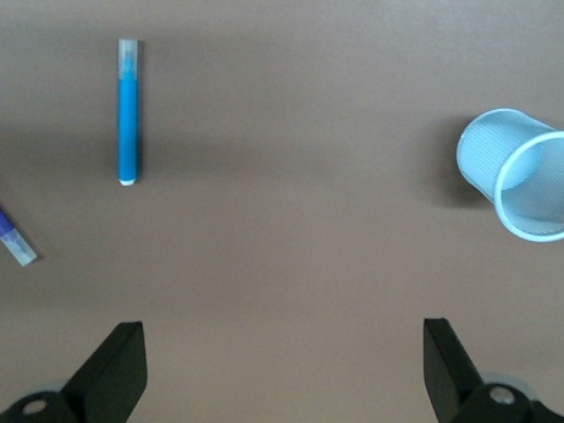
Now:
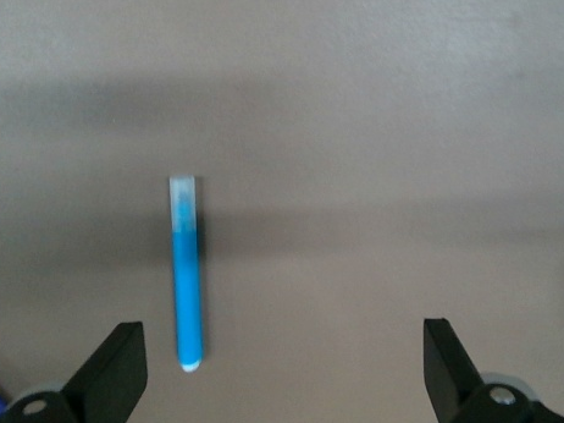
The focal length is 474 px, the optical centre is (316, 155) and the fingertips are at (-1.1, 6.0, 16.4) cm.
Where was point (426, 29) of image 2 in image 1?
out of view
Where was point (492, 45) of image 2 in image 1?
out of view
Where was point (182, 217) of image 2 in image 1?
[126, 68]
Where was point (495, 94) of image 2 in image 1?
[366, 2]
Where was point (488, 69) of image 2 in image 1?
out of view
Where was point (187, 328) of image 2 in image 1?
[126, 153]
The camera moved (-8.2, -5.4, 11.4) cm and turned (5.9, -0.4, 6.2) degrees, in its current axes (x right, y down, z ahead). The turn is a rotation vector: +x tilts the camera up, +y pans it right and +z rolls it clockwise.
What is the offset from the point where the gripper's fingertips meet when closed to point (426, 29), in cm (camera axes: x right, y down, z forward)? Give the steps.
In image 1: out of view, so can't triangulate
Depth ~ 29.5 cm
Right of the camera = (x - centre x) * depth / focal length = (426 - 316) * 29.5 / 474 = 6.8 cm
Down from the camera = (y - centre y) * depth / focal length = (29 - 155) * 29.5 / 474 = -7.8 cm
Offset = (right, down, depth) - fingertips = (6.8, -7.8, 29.5) - (-1.1, 6.0, 16.4) = (7.9, -13.8, 13.1) cm
If I closed now, would that point be between the fingertips? no
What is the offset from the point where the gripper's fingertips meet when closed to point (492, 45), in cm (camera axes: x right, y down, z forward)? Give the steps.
In image 1: out of view, so can't triangulate
Depth ~ 29.8 cm
Right of the camera = (x - centre x) * depth / focal length = (492 - 316) * 29.8 / 474 = 11.1 cm
Down from the camera = (y - centre y) * depth / focal length = (45 - 155) * 29.8 / 474 = -6.9 cm
Offset = (right, down, depth) - fingertips = (11.1, -6.9, 29.8) - (-1.1, 6.0, 16.4) = (12.2, -12.9, 13.4) cm
If I closed now, would that point be between the fingertips? no
